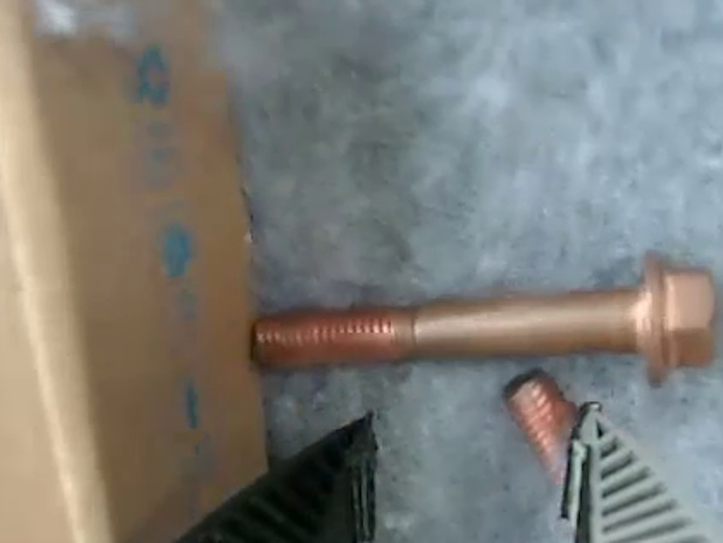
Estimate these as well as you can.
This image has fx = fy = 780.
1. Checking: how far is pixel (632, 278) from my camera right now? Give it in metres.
~0.121 m
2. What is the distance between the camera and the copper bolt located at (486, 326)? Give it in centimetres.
~12.1 cm
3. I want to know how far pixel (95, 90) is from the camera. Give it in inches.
~3.5 in
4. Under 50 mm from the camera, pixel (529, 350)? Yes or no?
no
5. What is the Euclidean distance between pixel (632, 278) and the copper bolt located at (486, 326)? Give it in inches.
~1.0 in
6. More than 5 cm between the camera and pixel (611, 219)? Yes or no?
yes
